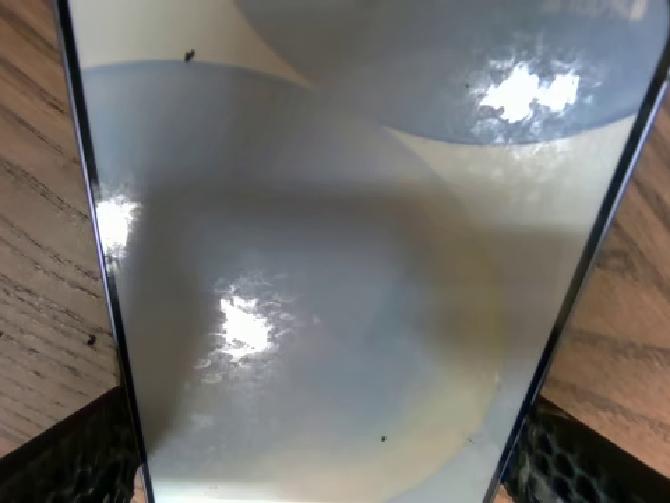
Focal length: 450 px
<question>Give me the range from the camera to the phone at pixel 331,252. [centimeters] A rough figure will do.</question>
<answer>7 centimeters from the camera.</answer>
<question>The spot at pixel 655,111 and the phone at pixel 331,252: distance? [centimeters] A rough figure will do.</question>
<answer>The distance is about 5 centimeters.</answer>
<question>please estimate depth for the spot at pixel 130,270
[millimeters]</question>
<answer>The camera is 70 millimeters from the spot at pixel 130,270.</answer>
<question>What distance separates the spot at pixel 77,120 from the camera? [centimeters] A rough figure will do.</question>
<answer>About 7 centimeters from the camera.</answer>
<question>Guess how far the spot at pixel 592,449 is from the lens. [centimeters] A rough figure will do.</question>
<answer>About 7 centimeters from the camera.</answer>
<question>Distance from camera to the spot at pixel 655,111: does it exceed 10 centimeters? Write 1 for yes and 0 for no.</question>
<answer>0</answer>
